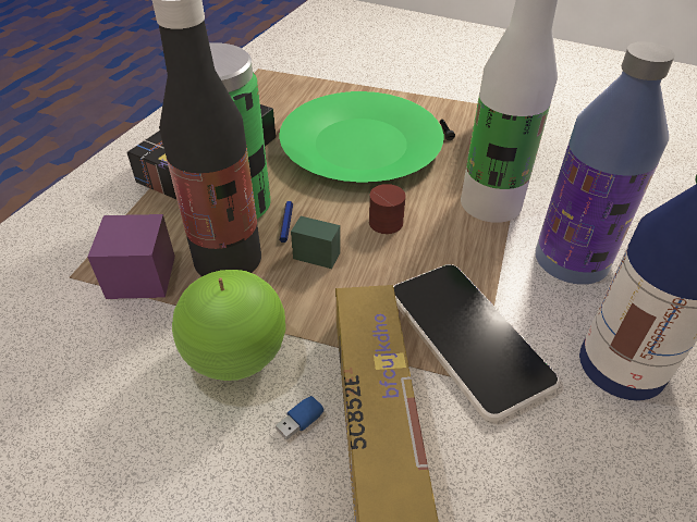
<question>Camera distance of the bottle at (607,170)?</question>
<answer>The distance from the camera to the bottle at (607,170) comes out to 0.427 m.</answer>
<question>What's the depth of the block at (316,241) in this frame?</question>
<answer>The estimated depth of the block at (316,241) from the camera is 0.501 m.</answer>
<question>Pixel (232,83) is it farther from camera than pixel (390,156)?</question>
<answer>no</answer>
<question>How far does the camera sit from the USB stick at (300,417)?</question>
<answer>The distance between the lens and the USB stick at (300,417) is 0.405 m.</answer>
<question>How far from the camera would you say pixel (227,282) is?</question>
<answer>The distance between the lens and pixel (227,282) is 0.405 m.</answer>
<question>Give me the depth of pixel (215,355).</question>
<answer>Pixel (215,355) lies at roughly 0.389 m from the camera.</answer>
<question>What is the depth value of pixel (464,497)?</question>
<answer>Relative to the camera, pixel (464,497) sits at a depth of 0.375 m.</answer>
